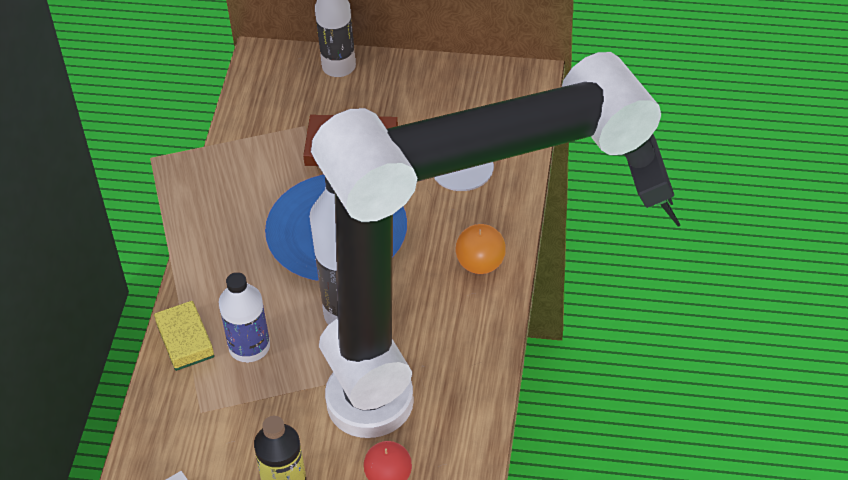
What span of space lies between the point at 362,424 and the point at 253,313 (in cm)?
23.3

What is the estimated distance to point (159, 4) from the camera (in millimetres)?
4419

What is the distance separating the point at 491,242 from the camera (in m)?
2.714

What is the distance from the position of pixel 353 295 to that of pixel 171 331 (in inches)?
17.03

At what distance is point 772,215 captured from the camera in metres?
3.888

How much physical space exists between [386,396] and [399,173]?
18.11 inches

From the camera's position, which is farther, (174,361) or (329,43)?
(329,43)

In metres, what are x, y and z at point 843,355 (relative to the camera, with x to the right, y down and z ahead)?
(0.876, 0.241, 3.637)

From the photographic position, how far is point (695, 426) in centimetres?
354.1

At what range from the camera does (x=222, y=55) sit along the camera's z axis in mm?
4291

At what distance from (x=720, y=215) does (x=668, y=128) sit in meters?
0.286

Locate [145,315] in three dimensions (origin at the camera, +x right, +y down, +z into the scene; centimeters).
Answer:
(-60.5, 16.4, 378.4)

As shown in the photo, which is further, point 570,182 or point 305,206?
point 570,182

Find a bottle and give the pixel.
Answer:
(244, 319)

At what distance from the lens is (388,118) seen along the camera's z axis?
9.683 ft

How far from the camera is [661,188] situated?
2493 mm

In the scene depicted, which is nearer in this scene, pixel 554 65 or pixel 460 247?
pixel 460 247

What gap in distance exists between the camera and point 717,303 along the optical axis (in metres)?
3.738
